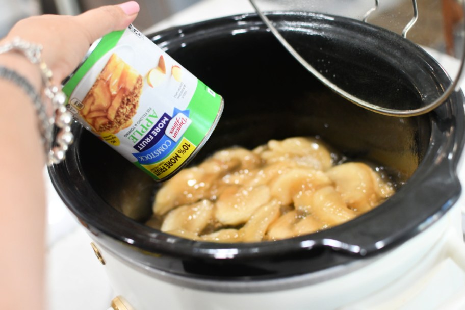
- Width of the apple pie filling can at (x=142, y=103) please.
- Side to side, the width of the apple pie filling can at (x=142, y=103) is about 3.4 inches.
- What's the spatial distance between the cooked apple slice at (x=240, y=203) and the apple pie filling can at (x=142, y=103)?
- The apple pie filling can at (x=142, y=103) lies at a distance from the cooked apple slice at (x=240, y=203) of about 5.5 inches.
